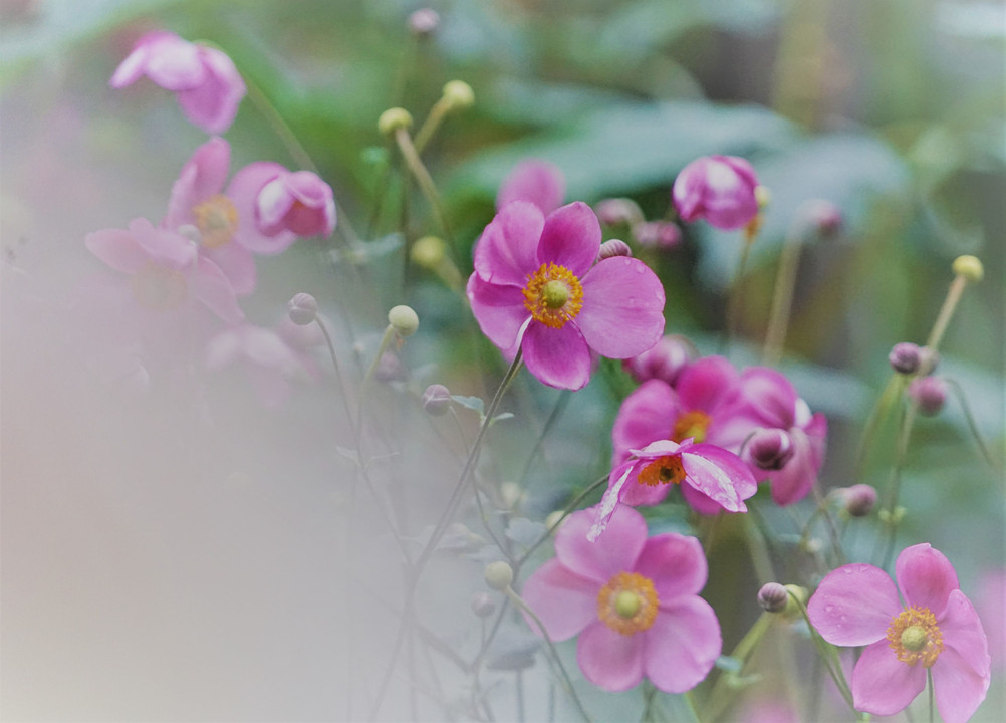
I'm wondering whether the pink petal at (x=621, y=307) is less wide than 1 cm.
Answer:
No.
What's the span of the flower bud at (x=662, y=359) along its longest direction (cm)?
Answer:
Roughly 2.2 cm.
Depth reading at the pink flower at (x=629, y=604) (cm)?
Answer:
Roughly 42.5 cm.
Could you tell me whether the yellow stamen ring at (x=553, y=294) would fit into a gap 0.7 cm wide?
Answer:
No.
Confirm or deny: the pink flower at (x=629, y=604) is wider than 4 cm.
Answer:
Yes.
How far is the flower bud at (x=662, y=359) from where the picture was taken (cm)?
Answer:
Roughly 45.1 cm.
